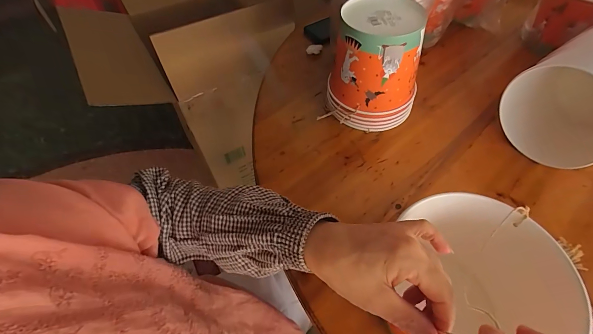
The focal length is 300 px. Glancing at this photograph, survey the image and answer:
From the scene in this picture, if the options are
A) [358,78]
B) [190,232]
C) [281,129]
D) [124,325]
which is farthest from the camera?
[281,129]

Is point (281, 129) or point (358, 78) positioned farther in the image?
point (281, 129)

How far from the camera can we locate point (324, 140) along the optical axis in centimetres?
53.4

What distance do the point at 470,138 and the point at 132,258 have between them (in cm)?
53.7

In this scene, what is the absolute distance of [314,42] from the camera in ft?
2.349

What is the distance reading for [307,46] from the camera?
27.85 inches

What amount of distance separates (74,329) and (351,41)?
0.440 metres

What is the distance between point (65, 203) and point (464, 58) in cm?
77.2

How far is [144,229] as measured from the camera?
30.6 cm

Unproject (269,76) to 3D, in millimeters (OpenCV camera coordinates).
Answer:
(-58, -201, 665)

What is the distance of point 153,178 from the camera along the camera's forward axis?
0.350m

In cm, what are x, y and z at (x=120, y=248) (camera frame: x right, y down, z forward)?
(-15.6, 7.3, 27.7)

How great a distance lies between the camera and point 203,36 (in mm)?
733

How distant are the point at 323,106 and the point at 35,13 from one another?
7.537ft

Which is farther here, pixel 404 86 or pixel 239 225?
pixel 404 86

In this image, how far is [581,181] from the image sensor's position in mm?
448

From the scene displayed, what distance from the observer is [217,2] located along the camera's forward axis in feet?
4.293

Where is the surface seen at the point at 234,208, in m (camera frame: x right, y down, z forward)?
(-0.059, 0.040, 0.292)

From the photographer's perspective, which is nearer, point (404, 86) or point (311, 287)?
point (311, 287)

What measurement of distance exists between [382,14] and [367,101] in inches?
5.42

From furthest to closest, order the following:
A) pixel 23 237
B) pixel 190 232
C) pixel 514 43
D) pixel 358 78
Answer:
pixel 514 43
pixel 358 78
pixel 190 232
pixel 23 237

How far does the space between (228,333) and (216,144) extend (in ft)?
2.199

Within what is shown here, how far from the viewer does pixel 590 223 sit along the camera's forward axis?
0.410 m
